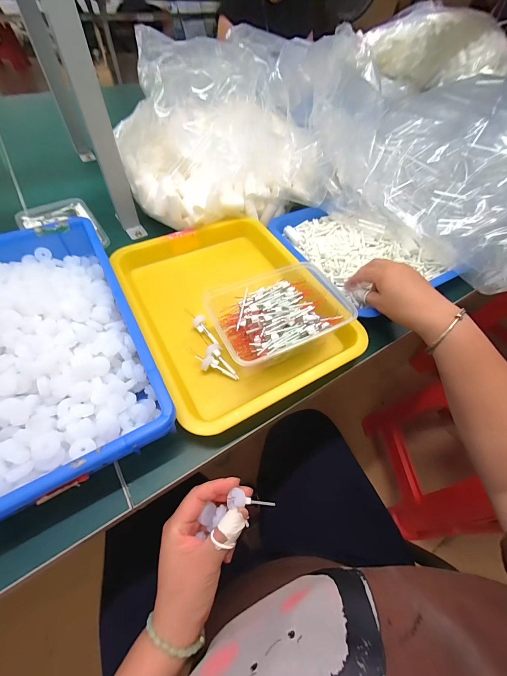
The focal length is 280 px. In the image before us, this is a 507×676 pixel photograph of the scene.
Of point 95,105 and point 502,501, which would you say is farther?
point 95,105

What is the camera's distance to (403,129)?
50.2cm

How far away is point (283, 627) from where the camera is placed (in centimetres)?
23.5

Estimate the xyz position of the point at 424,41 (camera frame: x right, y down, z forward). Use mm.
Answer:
(510, -883, 842)

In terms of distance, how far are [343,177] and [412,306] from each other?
274 mm

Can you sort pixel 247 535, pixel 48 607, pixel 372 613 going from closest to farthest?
pixel 372 613, pixel 247 535, pixel 48 607

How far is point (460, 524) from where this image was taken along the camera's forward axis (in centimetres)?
78.3

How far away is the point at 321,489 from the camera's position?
54.5 cm

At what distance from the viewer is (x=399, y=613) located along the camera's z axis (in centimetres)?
22.5

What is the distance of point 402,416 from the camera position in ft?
3.439

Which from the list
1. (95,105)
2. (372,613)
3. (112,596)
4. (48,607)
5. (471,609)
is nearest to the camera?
(471,609)

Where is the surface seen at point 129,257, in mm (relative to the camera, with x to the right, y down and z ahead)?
(-191, -123, 435)

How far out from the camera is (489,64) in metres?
0.792

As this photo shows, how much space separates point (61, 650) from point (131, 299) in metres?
0.932

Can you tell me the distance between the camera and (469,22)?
824mm

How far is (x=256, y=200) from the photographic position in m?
0.522

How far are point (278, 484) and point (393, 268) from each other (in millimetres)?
452

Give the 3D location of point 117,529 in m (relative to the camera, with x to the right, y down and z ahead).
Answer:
(-0.224, 0.316, 0.467)

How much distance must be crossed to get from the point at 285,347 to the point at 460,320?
196 mm

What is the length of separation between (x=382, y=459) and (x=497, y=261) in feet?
2.566

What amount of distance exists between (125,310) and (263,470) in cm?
43.8

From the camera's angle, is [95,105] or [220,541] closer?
[220,541]

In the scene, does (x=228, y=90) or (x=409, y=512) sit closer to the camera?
(x=228, y=90)
